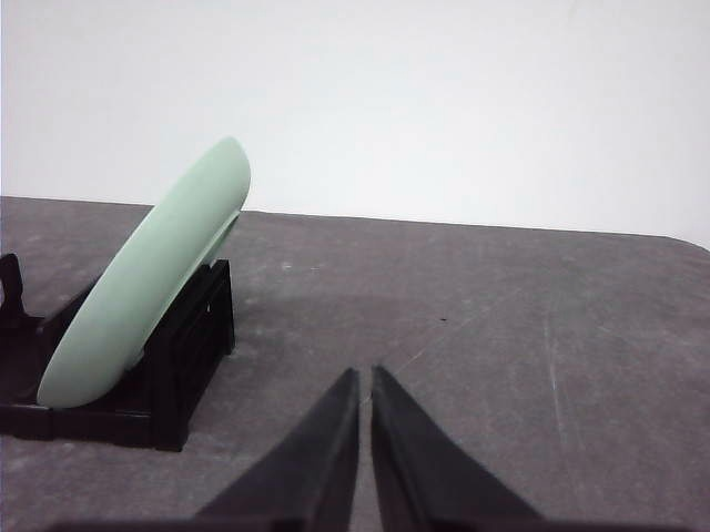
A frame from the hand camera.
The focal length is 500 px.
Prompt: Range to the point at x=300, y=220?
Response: Roughly 71.4 cm from the viewpoint.

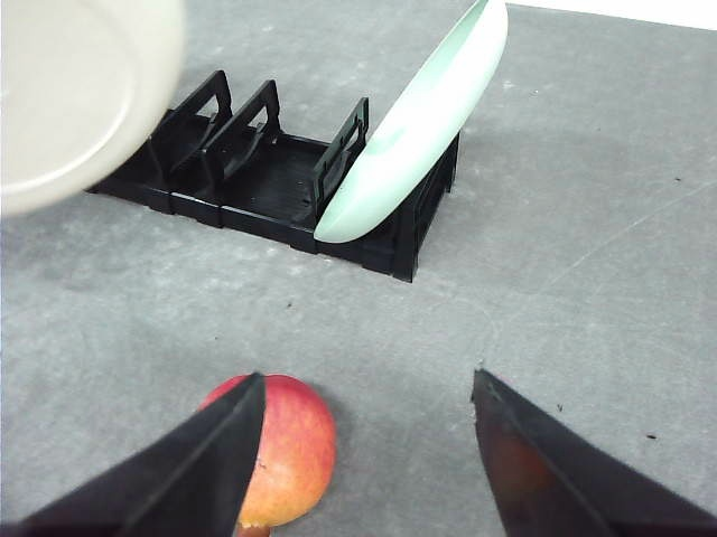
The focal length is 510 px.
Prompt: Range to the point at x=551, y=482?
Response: Roughly 8.2 cm from the viewpoint.

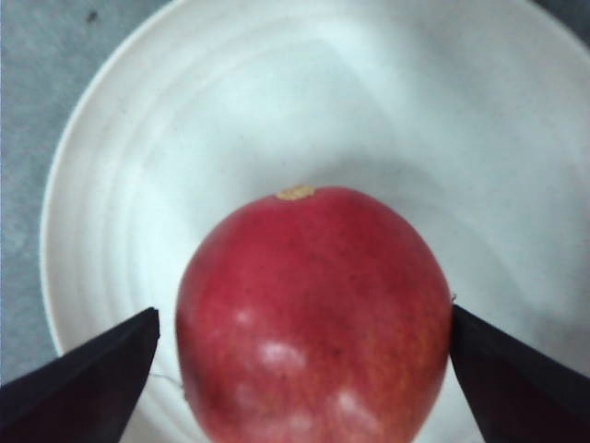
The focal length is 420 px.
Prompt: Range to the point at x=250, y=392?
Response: Roughly 8.9 cm from the viewpoint.

